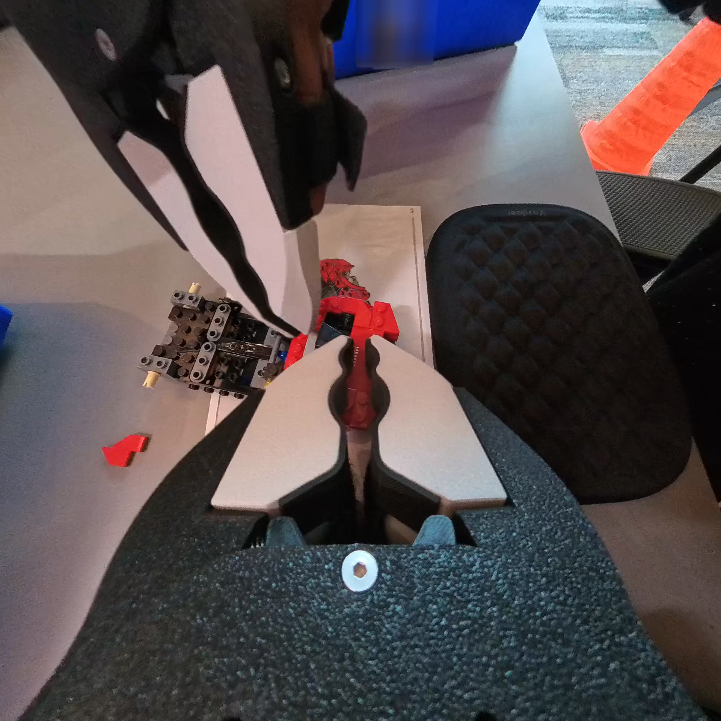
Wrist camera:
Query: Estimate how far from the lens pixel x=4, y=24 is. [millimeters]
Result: Approximately 271 millimeters.
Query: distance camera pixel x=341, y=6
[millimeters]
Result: Somewhere near 113 millimeters.
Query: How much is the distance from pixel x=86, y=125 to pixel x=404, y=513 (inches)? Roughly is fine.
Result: Looks like 7 inches.
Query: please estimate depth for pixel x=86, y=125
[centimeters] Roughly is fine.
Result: Around 11 centimeters.
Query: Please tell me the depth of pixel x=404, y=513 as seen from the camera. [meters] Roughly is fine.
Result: Pixel x=404, y=513 sits about 0.07 meters away.
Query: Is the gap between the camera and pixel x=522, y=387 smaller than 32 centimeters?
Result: Yes.
